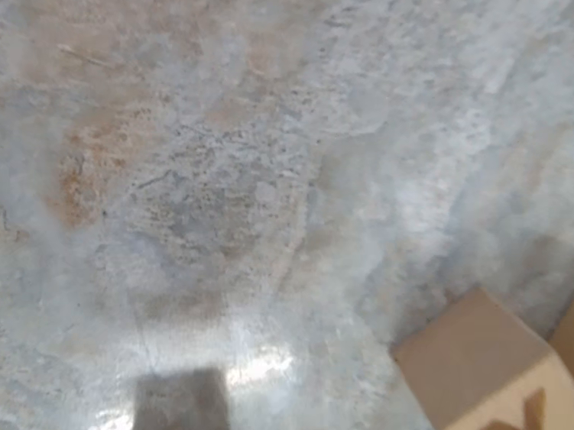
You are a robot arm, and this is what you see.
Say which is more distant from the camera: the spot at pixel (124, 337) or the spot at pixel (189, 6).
The spot at pixel (124, 337).

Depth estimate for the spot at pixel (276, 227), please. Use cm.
12.9 cm.

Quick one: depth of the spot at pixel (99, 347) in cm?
13.1 cm.

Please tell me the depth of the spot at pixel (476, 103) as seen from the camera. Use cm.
12.9 cm.

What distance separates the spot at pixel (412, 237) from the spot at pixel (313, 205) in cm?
2.8 cm.

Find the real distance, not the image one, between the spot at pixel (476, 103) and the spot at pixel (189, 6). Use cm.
7.1 cm.

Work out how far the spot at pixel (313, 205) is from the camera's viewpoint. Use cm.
12.9 cm.

